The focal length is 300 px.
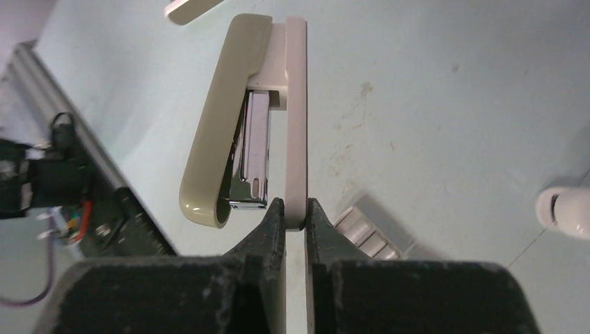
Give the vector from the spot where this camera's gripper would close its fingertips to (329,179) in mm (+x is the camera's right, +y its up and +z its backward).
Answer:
(30, 7, -124)

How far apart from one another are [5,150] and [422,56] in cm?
42.4

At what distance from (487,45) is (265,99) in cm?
19.6

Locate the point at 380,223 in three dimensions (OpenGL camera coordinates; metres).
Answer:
(0.070, -0.047, -0.253)

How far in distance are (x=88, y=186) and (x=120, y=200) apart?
0.190ft

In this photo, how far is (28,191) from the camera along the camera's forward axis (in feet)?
1.08

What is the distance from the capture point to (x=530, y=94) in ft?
0.70

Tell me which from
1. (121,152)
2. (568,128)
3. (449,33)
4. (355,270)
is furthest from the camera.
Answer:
(121,152)

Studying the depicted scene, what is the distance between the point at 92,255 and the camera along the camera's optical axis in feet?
1.30

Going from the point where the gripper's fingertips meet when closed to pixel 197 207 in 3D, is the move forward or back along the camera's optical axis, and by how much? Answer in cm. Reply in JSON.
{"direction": "back", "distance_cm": 3.6}

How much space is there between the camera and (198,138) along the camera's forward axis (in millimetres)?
121

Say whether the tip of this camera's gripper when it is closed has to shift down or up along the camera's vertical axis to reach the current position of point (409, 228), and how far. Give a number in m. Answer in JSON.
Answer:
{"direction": "down", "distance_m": 0.032}

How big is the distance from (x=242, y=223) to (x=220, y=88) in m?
0.20

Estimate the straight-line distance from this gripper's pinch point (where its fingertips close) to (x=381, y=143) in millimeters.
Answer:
134

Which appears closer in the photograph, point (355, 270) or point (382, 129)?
point (355, 270)

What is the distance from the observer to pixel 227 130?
0.401ft

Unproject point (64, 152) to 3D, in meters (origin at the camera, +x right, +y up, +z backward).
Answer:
(-0.332, 0.021, -0.422)

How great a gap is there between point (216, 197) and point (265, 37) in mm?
78

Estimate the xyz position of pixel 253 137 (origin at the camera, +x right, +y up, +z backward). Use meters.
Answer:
(-0.018, 0.013, -0.125)

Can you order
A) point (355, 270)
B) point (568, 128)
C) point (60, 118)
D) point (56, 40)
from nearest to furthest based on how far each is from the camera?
point (355, 270)
point (568, 128)
point (60, 118)
point (56, 40)

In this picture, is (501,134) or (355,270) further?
(501,134)

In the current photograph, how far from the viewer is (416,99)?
24.6 centimetres

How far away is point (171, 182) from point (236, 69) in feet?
0.85

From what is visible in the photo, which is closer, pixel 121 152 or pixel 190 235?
pixel 190 235

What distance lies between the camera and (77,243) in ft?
1.35

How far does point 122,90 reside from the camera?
1.301 feet

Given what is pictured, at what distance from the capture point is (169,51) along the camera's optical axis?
364mm
